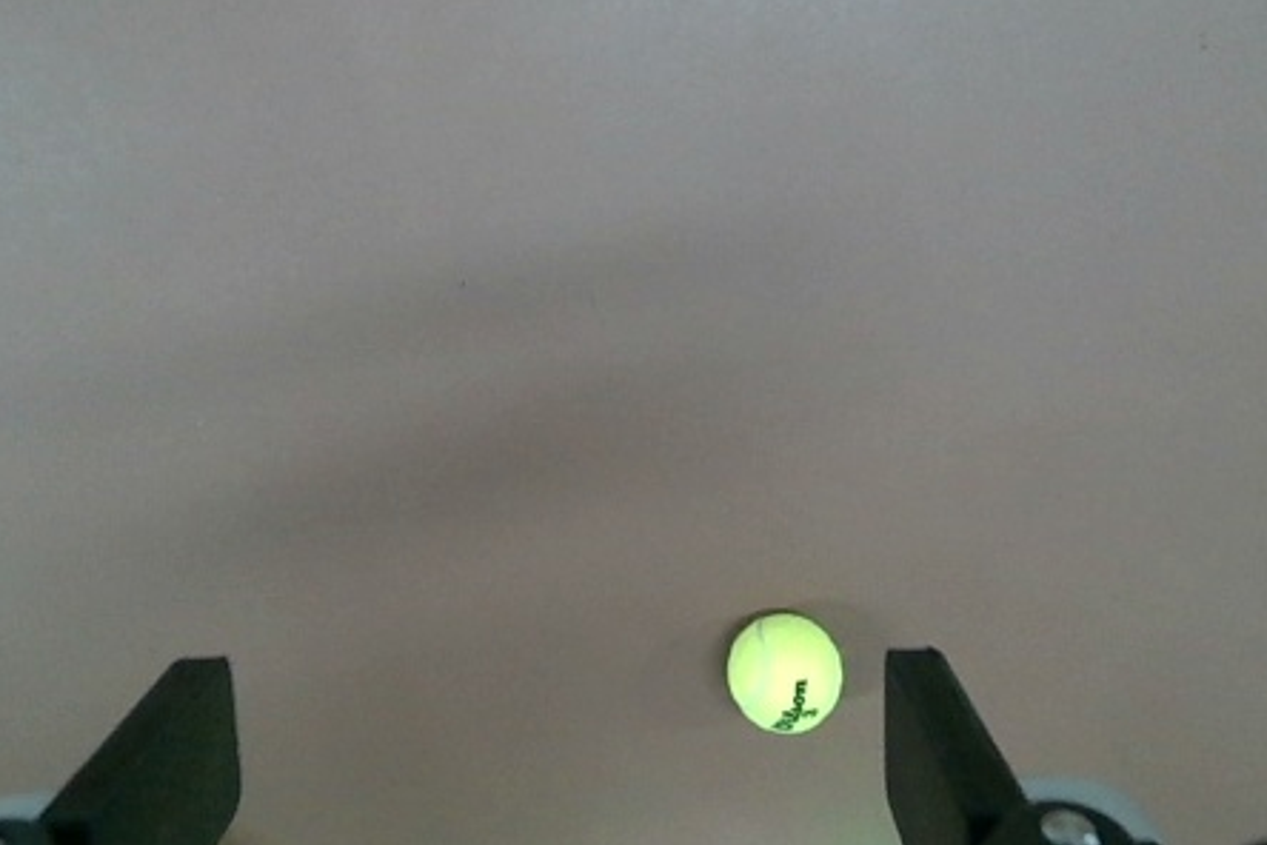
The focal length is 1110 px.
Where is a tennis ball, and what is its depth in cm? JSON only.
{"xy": [783, 660], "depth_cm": 64.7}
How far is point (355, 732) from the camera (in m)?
0.711
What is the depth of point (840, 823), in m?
0.709
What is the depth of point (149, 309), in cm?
66.7
